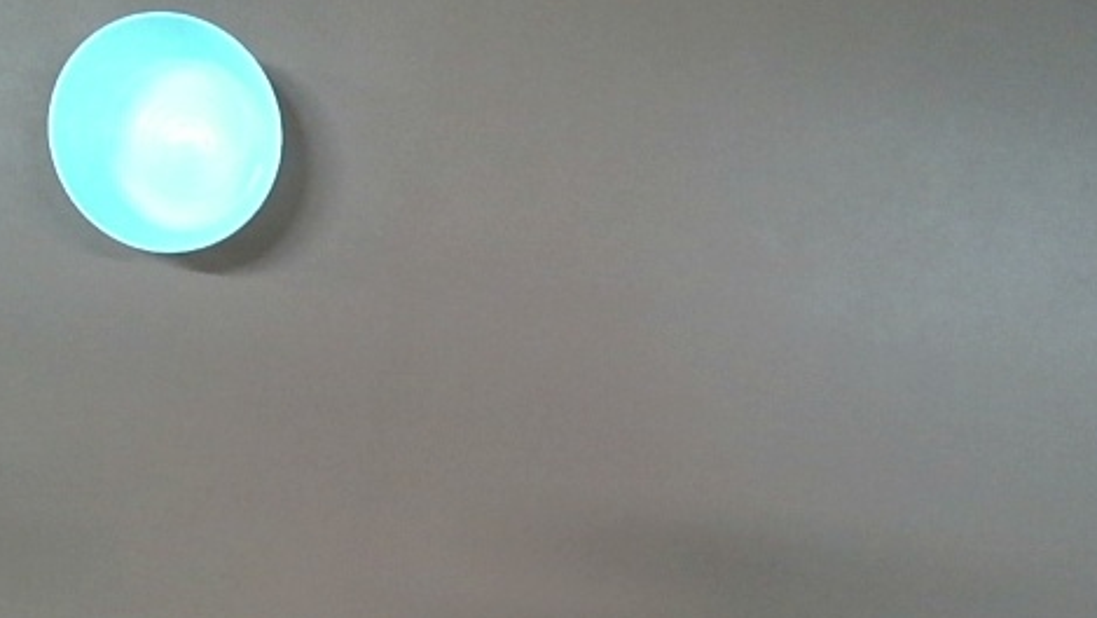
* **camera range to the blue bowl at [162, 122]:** 498 millimeters.
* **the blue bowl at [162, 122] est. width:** 120 millimeters.
